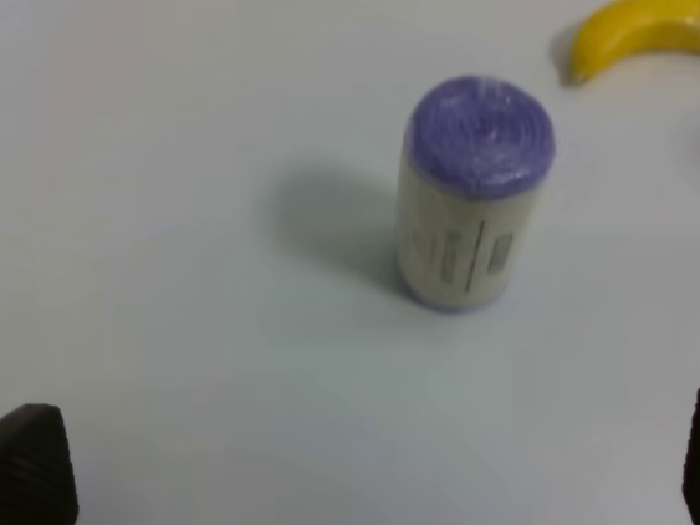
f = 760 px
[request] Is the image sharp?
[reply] No, the image looks soft and somewhat blurry.
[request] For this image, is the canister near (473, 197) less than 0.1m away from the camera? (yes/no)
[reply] no
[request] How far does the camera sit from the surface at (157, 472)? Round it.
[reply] 0.34m
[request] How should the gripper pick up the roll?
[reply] Grip it gently around its sides.
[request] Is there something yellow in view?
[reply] Yes, a curved yellow object is partly in view.
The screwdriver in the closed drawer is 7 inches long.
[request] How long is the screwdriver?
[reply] The screwdriver is 7 inches long.
